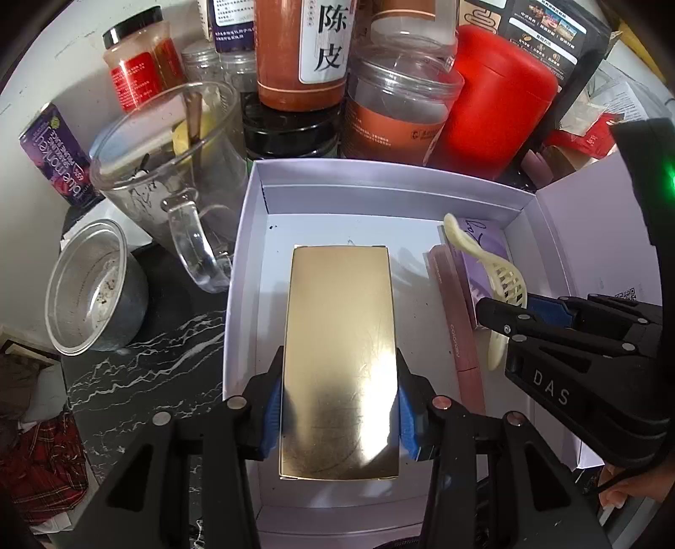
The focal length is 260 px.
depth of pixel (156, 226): 10.6 cm
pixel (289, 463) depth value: 8.1 cm
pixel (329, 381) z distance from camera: 9.3 cm
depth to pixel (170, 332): 15.7 cm
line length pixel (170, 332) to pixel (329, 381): 13.4 cm
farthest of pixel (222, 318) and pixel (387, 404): pixel (222, 318)
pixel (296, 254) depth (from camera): 11.4 cm
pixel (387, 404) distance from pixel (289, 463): 4.4 cm
